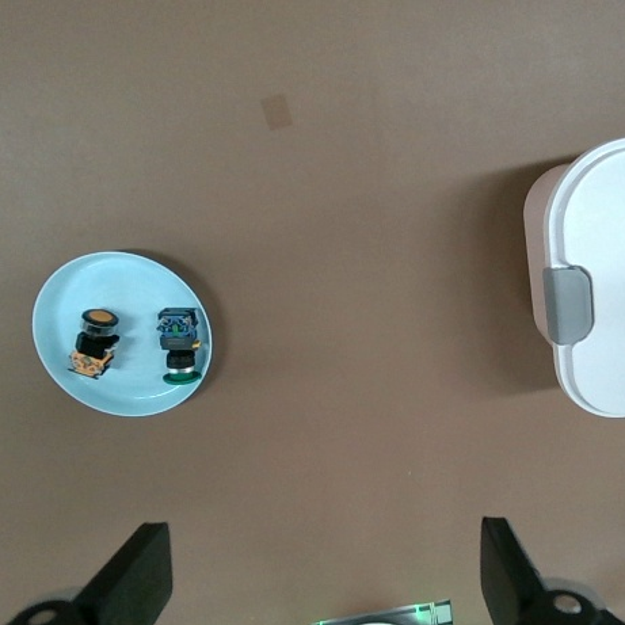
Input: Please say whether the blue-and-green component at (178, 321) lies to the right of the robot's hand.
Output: no
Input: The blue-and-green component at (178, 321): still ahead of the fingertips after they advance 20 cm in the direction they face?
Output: yes
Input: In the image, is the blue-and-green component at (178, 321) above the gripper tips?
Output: yes
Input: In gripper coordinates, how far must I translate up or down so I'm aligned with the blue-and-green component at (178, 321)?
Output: up 3.8 cm
